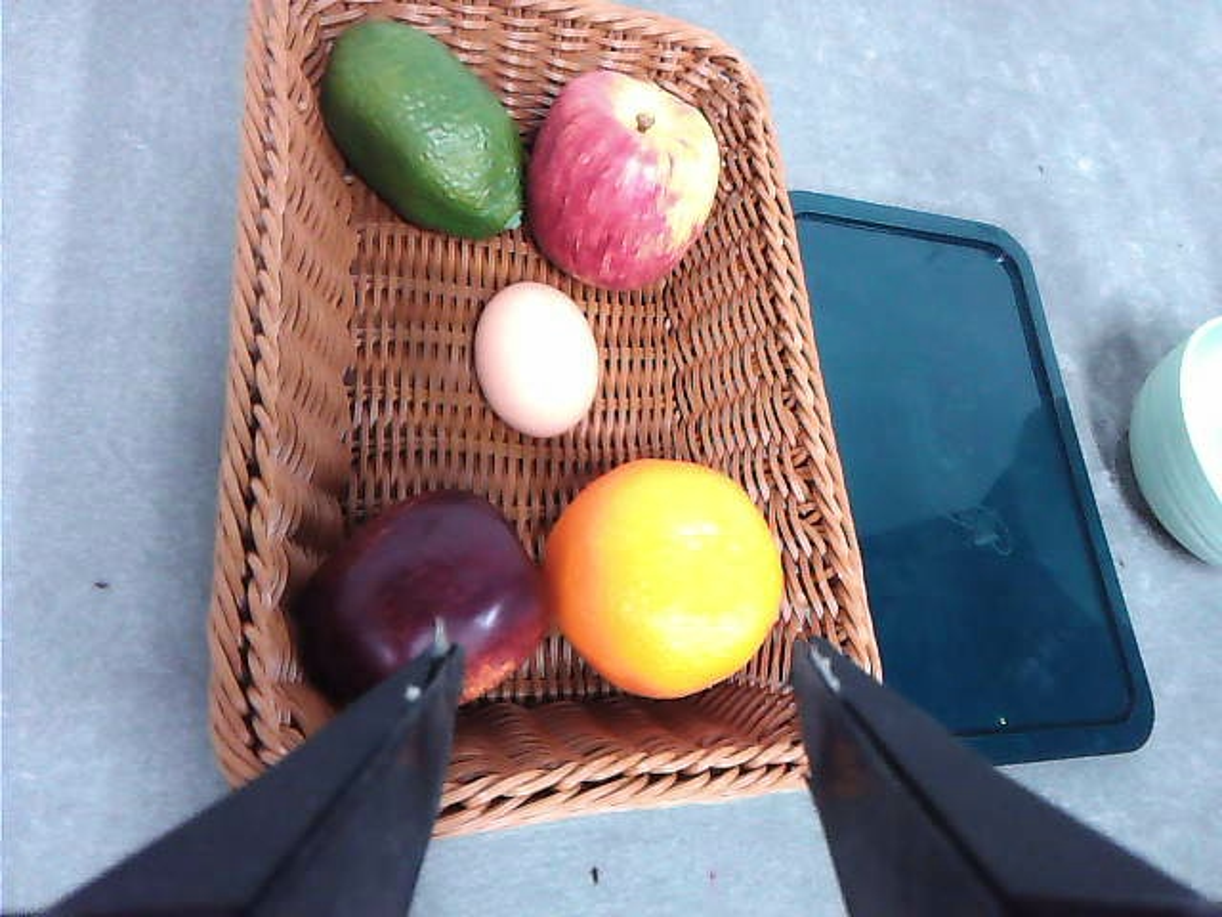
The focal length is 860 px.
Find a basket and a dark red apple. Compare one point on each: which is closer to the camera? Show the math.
Basket: pixel (358, 411), depth ≈ 30.4 cm
Dark red apple: pixel (440, 554), depth ≈ 23.6 cm
Depths: 23.6 < 30.4
Closer: dark red apple
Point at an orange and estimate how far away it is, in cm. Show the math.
Position in the image: (663, 558)
Edges: (582, 492), (748, 659)
Span in the image = √((748 - 582)² + (659 - 492)²) = 235 px
Physical span ≈ 7.3 cm
Depth = focal length · physical span / span in the image = 860 · 7.3 / 235 = 26.7 cm
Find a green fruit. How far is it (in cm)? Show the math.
Position in the image: (417, 125)
Edges: (372, 187), (479, 80)
Span in the image = √((479 - 372)² + (187 - 80)²) = 151 px
Physical span ≈ 5.4 cm
Depth = focal length · physical span / span in the image = 860 · 5.4 / 151 = 30.8 cm
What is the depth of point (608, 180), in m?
0.301
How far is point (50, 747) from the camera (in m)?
0.248
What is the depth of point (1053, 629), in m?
0.395
